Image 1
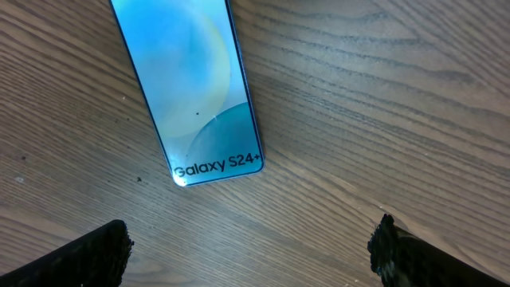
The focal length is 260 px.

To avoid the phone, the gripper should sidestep right.
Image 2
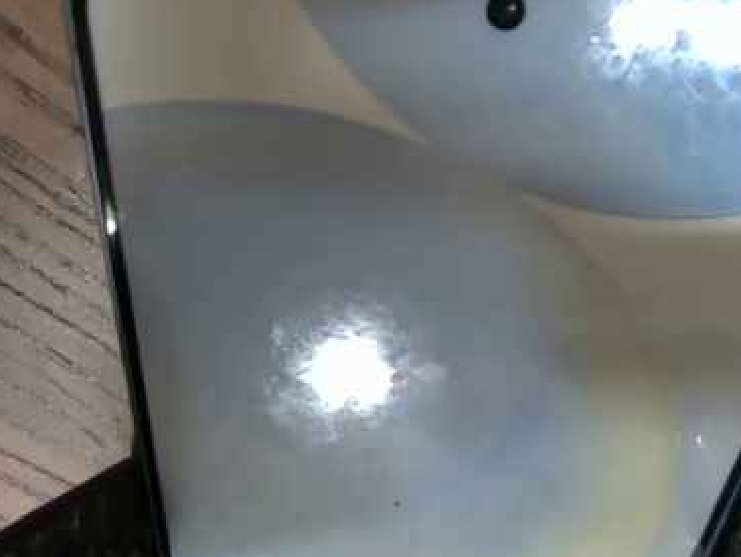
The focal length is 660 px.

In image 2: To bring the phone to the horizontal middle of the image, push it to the left.
